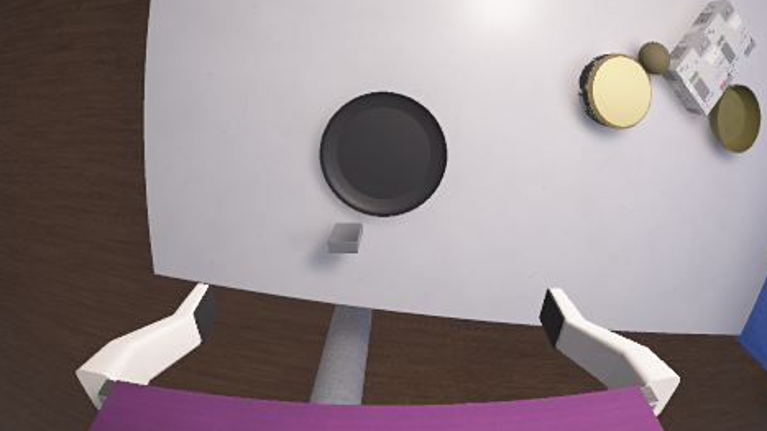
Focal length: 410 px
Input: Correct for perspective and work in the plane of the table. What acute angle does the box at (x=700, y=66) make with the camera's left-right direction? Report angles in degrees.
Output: 51
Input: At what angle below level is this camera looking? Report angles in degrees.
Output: 71
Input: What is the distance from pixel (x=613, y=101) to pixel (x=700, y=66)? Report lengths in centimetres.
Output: 13.5
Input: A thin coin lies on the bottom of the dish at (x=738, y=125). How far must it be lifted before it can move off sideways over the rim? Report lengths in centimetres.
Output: 2.6
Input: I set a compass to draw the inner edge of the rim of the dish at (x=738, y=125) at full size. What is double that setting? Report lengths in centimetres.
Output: 8.9
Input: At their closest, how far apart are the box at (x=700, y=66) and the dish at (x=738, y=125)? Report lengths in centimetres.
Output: 0.8
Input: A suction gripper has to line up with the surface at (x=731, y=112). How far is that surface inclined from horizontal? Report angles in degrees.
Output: 0
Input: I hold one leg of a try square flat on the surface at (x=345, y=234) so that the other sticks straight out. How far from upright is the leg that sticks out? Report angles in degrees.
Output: 89
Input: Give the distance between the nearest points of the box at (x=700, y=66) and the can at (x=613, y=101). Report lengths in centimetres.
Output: 3.5
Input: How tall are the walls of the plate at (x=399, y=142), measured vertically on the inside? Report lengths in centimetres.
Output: 1.0
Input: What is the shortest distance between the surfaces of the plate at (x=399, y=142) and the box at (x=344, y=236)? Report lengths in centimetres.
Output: 1.5
